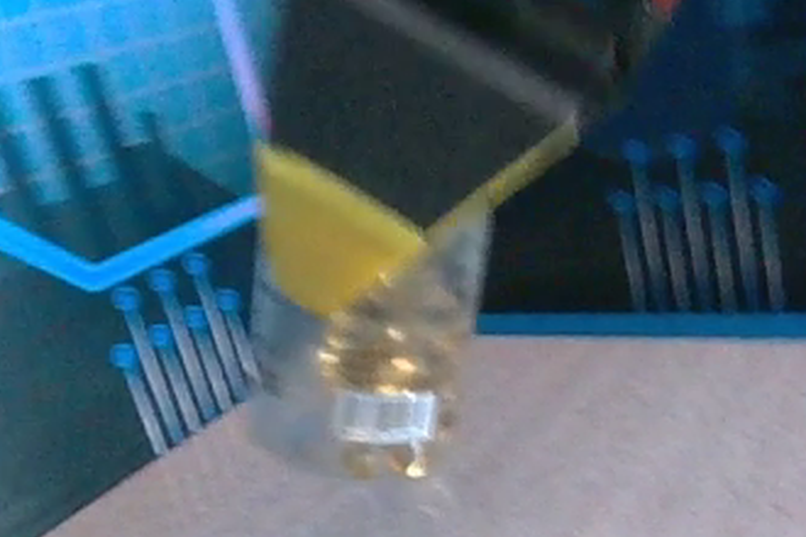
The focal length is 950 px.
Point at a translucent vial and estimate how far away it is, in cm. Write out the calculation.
Position in the image: (360, 384)
Endpoints: (253, 322), (463, 354)
Span in pixels = sqrt((463 - 253)**2 + (354 - 322)**2) = 212 px
True span ~ 4.6 cm
Distance from the camera = focal length * true span / span in pixels = 950 * 4.6 / 212 = 20.6 cm
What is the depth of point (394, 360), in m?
0.20
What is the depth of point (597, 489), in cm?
53.5
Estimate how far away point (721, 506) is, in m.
0.49
